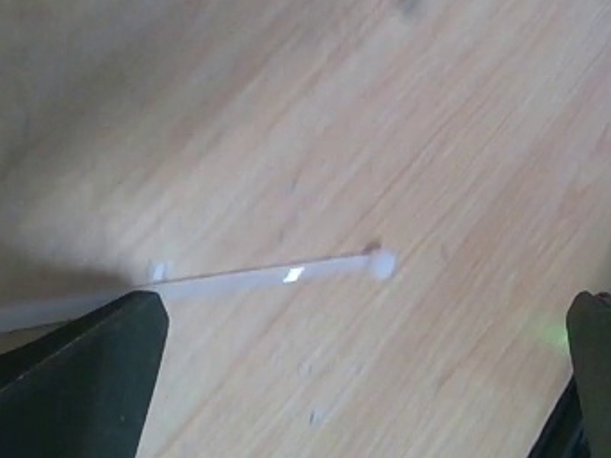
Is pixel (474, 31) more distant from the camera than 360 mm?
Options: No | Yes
No
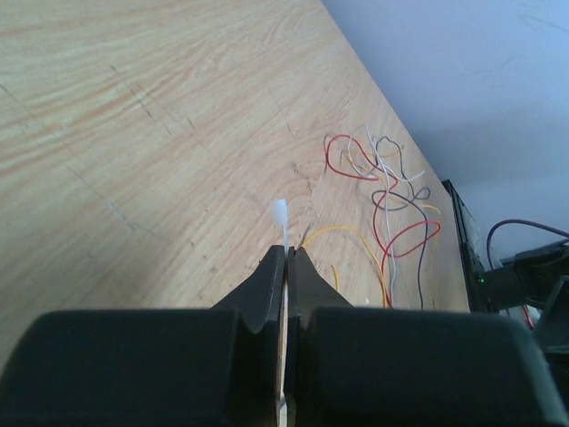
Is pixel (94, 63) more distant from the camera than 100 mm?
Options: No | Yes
Yes
